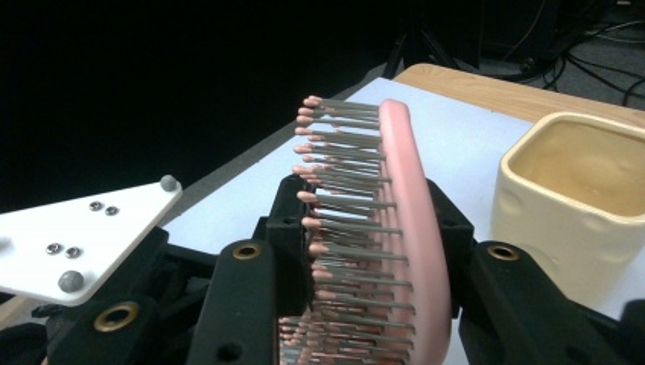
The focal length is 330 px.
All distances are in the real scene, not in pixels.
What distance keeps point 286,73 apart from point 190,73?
14.72 inches

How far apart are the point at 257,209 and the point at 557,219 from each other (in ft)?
0.989

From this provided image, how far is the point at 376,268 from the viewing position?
7.6 cm

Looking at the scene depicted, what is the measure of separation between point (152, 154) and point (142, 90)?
0.226 m

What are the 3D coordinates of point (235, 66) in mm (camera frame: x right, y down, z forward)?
(-309, -413, 1174)

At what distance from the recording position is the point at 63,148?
38.12 inches

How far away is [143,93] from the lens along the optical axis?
1.036 m

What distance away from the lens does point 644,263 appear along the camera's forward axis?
9.79 inches

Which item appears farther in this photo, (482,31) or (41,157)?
(482,31)

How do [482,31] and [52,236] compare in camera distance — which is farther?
[482,31]

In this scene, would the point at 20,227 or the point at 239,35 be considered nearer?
the point at 20,227

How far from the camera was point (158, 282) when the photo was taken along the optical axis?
164 millimetres

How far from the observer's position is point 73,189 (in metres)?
1.040

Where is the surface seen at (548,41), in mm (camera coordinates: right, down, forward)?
(901, -558, 1305)

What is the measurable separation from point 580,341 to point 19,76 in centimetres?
116.0

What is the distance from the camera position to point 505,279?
6.2 cm

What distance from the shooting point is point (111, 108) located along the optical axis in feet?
3.281
